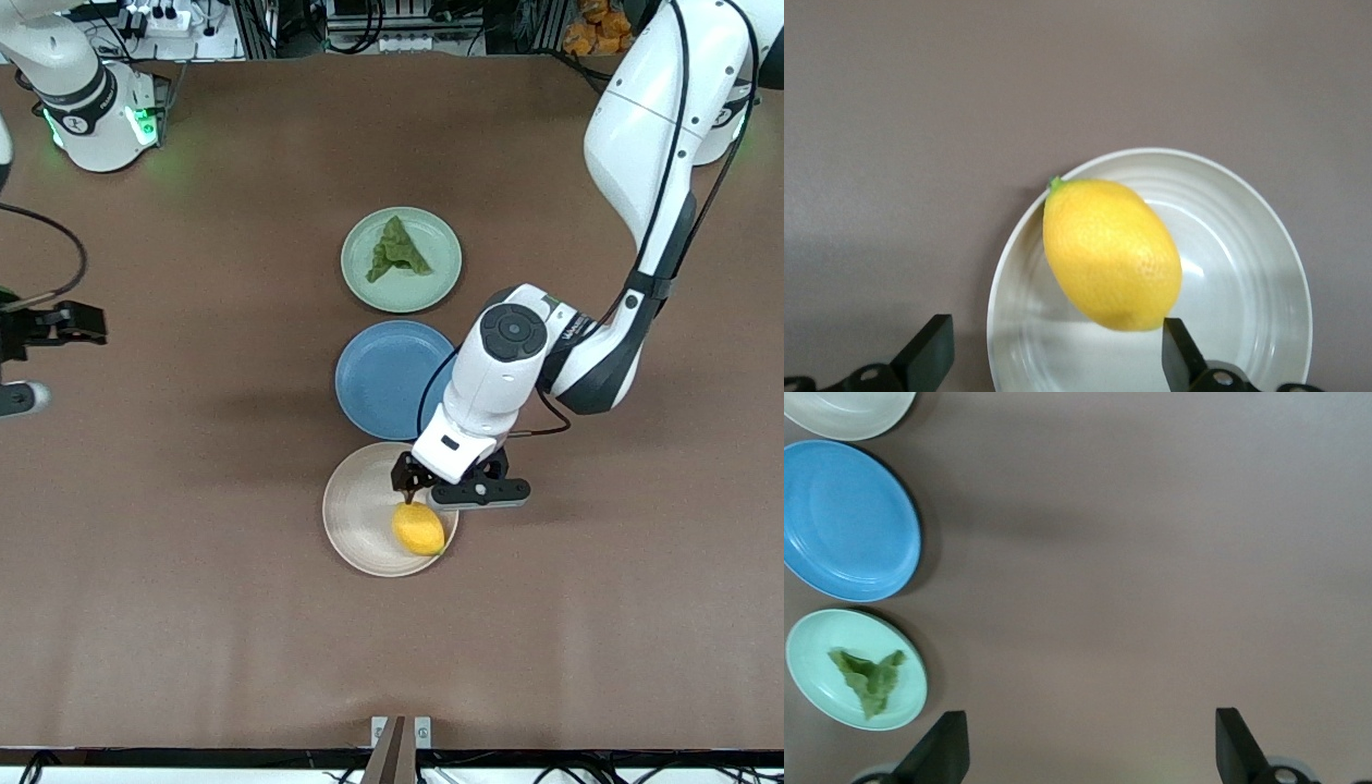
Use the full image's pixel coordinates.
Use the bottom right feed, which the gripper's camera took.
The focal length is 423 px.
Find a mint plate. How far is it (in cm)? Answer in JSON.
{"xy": [814, 698], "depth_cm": 59.6}
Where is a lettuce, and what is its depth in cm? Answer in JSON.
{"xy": [870, 675], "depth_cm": 56.8}
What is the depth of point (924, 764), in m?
0.116
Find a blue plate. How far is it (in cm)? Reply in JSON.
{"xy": [841, 521], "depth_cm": 50.9}
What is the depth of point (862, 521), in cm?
50.3
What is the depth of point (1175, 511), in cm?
46.6
